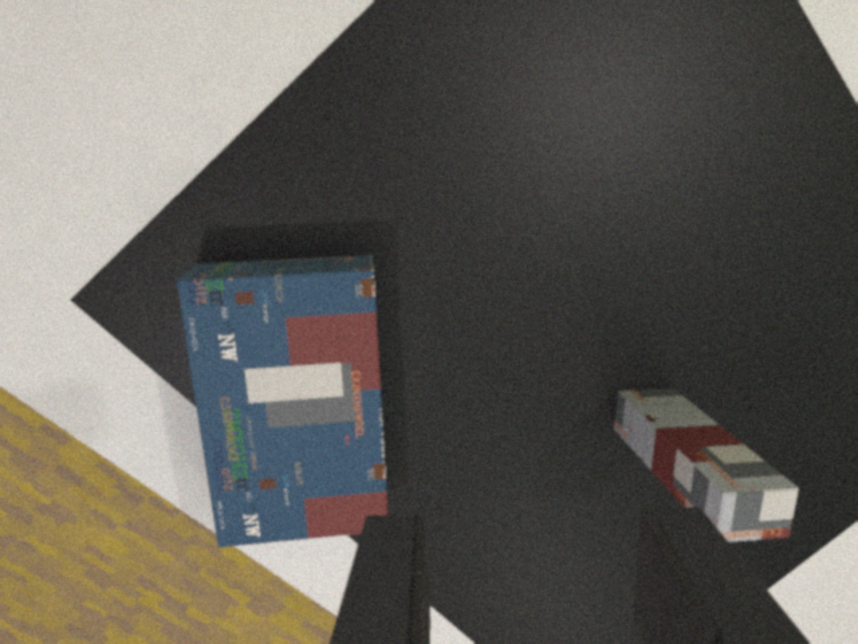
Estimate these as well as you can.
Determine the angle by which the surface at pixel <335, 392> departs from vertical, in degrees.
90 degrees.
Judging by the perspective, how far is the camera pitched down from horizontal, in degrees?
72 degrees.
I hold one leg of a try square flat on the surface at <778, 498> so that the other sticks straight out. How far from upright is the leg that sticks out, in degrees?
1 degree.
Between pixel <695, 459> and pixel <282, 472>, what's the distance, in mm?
223 mm.
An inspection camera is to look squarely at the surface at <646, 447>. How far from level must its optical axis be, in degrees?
0 degrees.
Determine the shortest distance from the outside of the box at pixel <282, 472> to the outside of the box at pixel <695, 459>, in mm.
155 mm.
